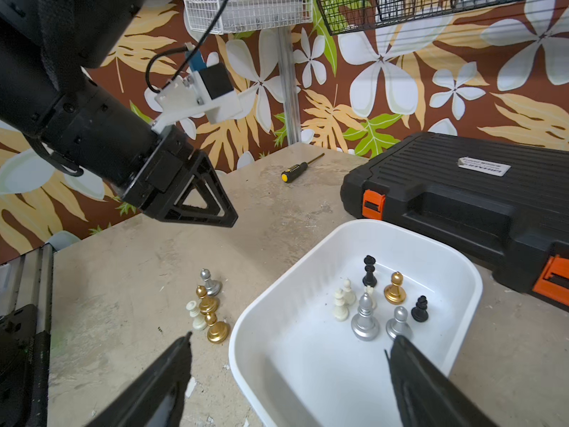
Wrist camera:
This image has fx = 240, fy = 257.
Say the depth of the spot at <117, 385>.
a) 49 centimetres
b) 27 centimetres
b) 27 centimetres
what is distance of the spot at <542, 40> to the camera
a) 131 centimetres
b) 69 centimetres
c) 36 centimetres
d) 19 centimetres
c) 36 centimetres
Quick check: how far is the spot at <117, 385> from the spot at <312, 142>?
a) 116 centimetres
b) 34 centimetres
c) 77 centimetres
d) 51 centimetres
c) 77 centimetres
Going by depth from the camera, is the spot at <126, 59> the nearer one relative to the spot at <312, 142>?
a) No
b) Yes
b) Yes
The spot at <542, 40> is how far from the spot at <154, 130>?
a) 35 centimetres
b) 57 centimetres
b) 57 centimetres
